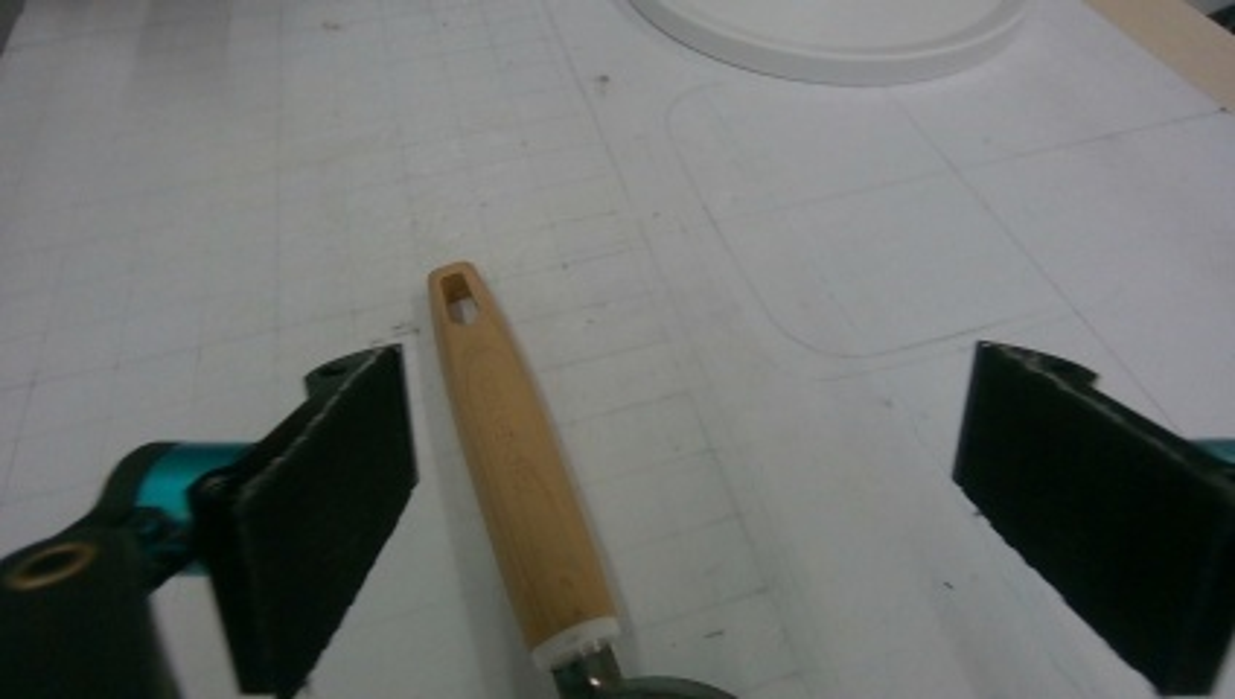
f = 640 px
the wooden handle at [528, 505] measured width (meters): 0.023
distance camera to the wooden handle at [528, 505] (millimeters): 149
